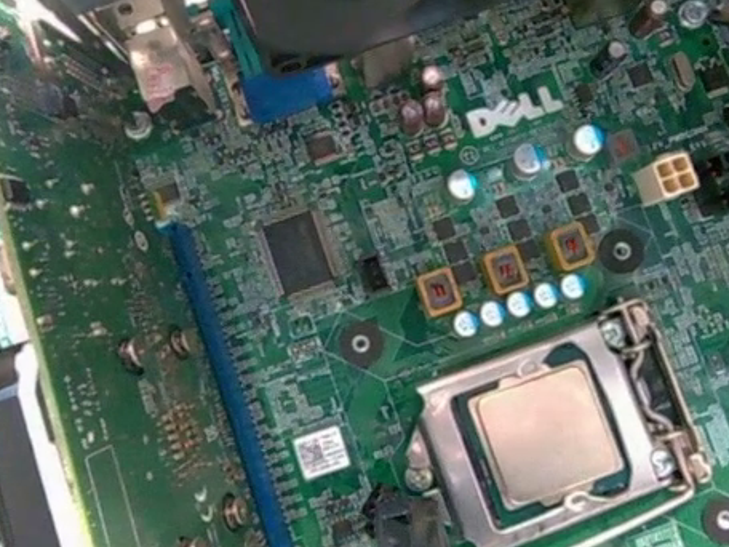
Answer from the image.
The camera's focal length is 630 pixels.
the depth at the motherboard at (331, 173)? Roughly 179 mm
From this vantage point, how far off is the spot at pixel (539, 120)? Roughly 178 mm
Work out how far the spot at pixel (93, 346) is from the camera's viewpoint. Roughly 110 mm
Find the distance between the spot at pixel (581, 194) and the camera. Roughly 175 mm
How much is the distance from the spot at pixel (382, 299) to the motherboard at (331, 173)? Roughly 39 mm
Give the depth of the spot at pixel (266, 392) relative to the camera. Roughly 175 mm
distance from camera to the spot at pixel (382, 299)? Roughly 176 mm
